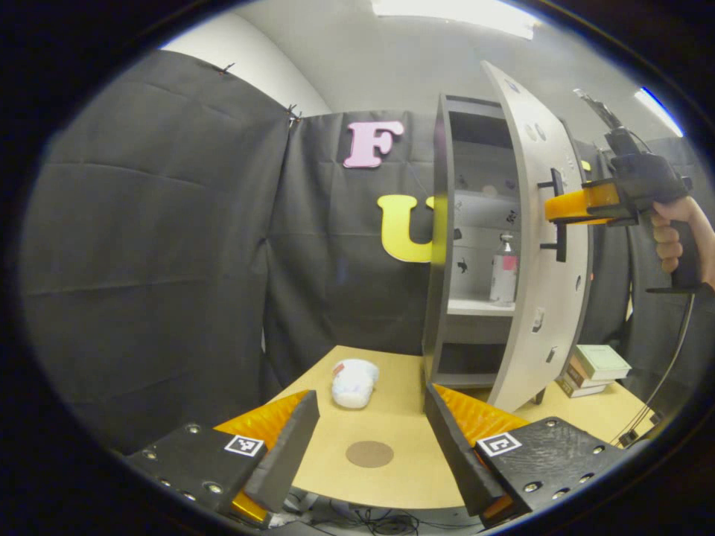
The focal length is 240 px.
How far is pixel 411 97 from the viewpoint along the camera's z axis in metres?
1.954

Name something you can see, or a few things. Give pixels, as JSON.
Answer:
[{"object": "clear bottle", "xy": [503, 270]}, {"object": "wooden table", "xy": [409, 476]}, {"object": "round brown coaster", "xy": [369, 453]}, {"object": "grey cabinet", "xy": [438, 245]}]

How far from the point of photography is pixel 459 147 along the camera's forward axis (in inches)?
28.25

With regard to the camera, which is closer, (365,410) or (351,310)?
(365,410)

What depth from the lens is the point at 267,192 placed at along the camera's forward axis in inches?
41.71

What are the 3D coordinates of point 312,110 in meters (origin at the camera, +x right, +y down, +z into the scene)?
(-0.497, -1.860, 1.935)

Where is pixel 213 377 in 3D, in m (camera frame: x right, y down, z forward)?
(-0.624, 0.520, 0.778)

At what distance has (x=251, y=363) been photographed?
38.57 inches

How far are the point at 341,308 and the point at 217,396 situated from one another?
762 mm

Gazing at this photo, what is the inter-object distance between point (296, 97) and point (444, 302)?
2.331 meters

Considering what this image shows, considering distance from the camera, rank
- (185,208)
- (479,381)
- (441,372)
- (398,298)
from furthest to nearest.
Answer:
(398,298) > (185,208) > (441,372) > (479,381)

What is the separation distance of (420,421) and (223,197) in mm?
1119

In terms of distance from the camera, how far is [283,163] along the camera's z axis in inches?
44.05

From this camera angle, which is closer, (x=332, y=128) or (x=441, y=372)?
(x=441, y=372)

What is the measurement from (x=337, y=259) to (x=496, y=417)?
99.3cm

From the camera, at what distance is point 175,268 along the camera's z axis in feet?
2.177

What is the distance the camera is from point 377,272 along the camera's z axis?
1.022 m

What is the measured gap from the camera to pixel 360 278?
1040 millimetres
